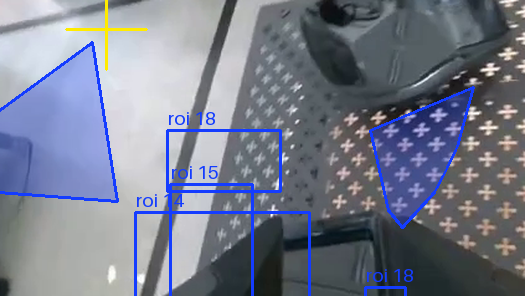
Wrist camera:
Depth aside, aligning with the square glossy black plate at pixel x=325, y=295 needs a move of 0.0 cm left and 5.8 cm down.
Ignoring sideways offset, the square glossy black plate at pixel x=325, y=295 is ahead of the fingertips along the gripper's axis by 5.2 cm.
